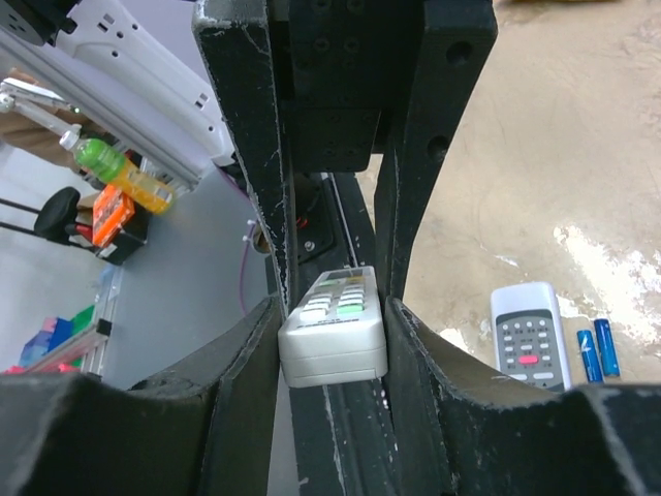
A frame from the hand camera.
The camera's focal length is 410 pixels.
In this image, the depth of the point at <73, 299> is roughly 226.9 cm.
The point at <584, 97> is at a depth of 42.3 cm.
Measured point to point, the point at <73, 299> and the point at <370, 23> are 263.9 cm apart.
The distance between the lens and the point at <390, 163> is 16.0 cm.
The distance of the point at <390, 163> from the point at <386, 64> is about 3.6 cm.
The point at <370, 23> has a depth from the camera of 12.5 cm.
